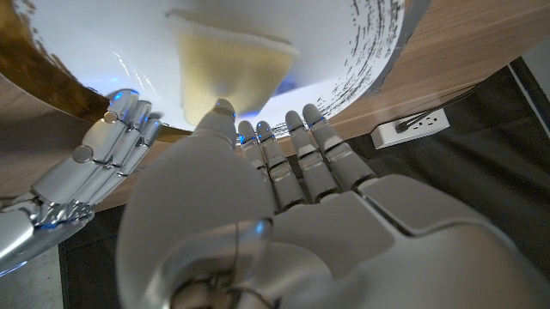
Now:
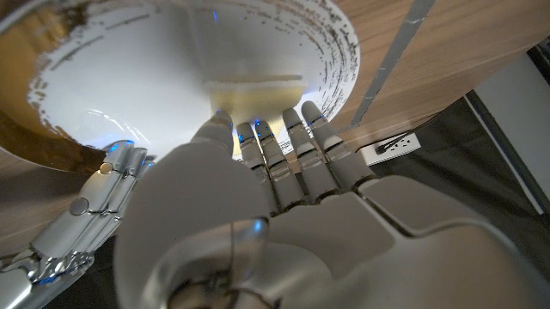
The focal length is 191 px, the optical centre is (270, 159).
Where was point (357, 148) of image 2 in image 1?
[375, 126]
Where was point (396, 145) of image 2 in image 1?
[420, 123]
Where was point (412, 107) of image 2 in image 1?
[444, 72]
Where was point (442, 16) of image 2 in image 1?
out of view
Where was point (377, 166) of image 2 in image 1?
[397, 146]
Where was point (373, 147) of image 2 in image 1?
[393, 124]
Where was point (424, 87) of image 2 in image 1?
[465, 42]
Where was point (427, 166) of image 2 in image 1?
[454, 148]
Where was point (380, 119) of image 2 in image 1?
[404, 87]
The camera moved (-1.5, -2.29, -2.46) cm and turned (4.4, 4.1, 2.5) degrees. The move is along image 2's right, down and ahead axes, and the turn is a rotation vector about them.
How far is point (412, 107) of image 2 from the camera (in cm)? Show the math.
Same point in image 1: (444, 72)
Lens distortion: small, but non-square pixels can throw off triangulation
Depth ≈ 33.5 cm
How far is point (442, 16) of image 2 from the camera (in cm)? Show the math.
Same point in image 1: out of view, so can't triangulate
Depth ≈ 14.8 cm
